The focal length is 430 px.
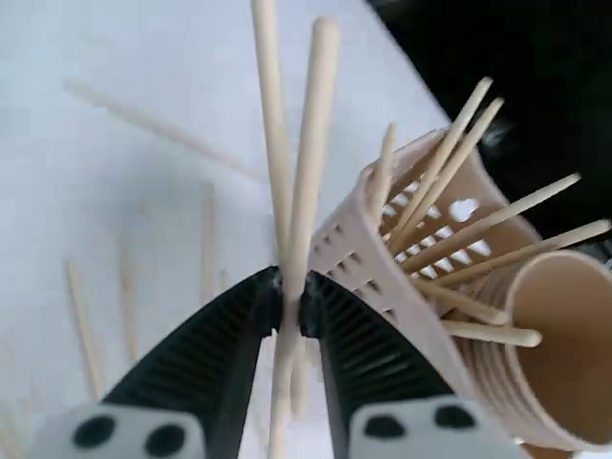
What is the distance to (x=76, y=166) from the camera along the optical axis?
304 mm

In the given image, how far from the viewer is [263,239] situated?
333mm

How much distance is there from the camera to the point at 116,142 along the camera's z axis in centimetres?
31.9

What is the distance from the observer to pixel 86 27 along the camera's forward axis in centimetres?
33.9

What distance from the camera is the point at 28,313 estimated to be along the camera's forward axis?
0.265 m

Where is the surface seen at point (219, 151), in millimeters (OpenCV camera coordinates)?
(-76, -63, 346)

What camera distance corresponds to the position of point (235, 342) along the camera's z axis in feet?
0.338

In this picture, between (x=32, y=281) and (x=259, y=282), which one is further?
(x=32, y=281)

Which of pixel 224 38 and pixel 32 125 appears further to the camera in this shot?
pixel 224 38

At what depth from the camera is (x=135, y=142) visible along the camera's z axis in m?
0.324

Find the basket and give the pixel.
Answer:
[359,238]

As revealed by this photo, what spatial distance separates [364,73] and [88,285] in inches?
12.18

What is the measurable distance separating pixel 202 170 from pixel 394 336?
0.263 metres

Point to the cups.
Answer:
(564, 324)

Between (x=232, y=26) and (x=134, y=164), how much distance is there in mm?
164

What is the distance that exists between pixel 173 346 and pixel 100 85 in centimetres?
29.6

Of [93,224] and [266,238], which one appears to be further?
[266,238]

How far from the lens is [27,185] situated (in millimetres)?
289

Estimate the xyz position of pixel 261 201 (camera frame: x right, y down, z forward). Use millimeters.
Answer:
(-42, -23, 343)
